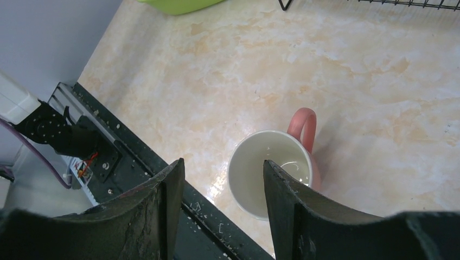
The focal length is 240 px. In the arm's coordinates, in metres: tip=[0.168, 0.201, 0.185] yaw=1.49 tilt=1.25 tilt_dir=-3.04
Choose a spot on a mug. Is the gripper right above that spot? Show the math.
Mug: pixel (275, 145)
Spot straight below the gripper: (292, 188)
Gap right in the picture ≈ 0.004 m
Gap up in the picture ≈ 0.035 m
Picture right, in the arm's axes = (cos(yaw), sin(yaw)) = (cos(1.49), sin(1.49)) = (0.081, 0.997)
Picture up, in the arm's axes = (-sin(yaw), cos(yaw)) = (-0.997, 0.081)
Move = gap right * picture right + gap up * picture up = 0.004 * (0.081, 0.997) + 0.035 * (-0.997, 0.081) = (-0.035, 0.007) m
Goal = tip + move = (0.168, 0.201) + (-0.035, 0.007) = (0.133, 0.208) m
Length of the move = sqrt((-0.035)^2 + 0.007^2) = 0.036 m
Lined up (within 0.02 m)? 0.036 >= 0.02, so no
